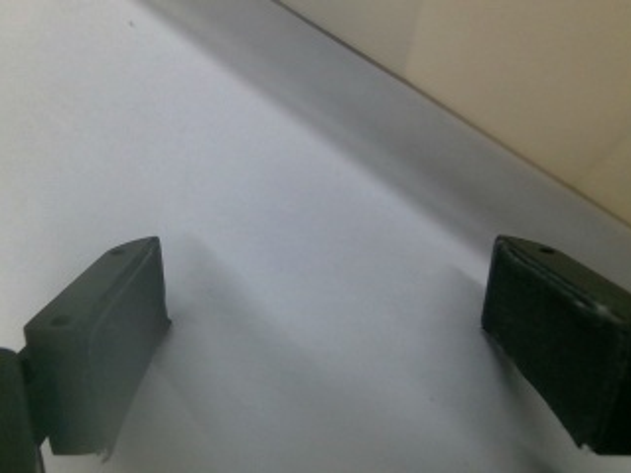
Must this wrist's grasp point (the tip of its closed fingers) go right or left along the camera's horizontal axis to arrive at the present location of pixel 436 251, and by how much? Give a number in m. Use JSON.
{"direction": "right", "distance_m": 0.030}

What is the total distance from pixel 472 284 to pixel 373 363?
3.3 centimetres

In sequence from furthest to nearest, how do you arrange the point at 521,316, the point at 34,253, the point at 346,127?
the point at 346,127
the point at 34,253
the point at 521,316

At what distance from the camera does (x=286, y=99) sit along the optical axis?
135 mm

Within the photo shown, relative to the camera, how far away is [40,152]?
121mm

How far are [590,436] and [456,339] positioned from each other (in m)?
0.037

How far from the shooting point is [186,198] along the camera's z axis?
0.382 feet

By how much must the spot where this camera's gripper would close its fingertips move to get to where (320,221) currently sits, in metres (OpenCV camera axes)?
(0.000, -0.012, 0.003)

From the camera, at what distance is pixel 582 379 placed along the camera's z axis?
6.8 centimetres

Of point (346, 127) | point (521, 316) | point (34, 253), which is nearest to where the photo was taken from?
point (521, 316)

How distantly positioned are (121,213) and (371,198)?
0.069 metres

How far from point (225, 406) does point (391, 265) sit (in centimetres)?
5.2

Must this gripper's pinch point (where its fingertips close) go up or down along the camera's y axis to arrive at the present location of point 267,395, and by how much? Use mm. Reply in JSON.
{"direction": "down", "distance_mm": 27}

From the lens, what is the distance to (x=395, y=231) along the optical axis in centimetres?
11.5

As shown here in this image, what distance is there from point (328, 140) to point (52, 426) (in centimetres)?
9.8

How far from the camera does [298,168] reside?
12.3 centimetres

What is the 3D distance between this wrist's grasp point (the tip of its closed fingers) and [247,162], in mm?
38

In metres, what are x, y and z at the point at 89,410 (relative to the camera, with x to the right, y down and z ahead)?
(-0.033, 0.025, 0.059)

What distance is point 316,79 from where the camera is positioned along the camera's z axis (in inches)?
5.48

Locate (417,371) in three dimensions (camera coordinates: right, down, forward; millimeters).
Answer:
(23, 31, 98)

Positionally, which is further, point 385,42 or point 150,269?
point 385,42

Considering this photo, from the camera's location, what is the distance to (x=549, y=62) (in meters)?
0.106

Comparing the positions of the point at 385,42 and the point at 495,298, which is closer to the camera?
the point at 495,298

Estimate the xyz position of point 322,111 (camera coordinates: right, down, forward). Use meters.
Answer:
(0.002, -0.039, 0.133)

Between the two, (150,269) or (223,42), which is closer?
(150,269)

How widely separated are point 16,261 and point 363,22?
0.401ft

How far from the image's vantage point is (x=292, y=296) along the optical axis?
0.344 feet
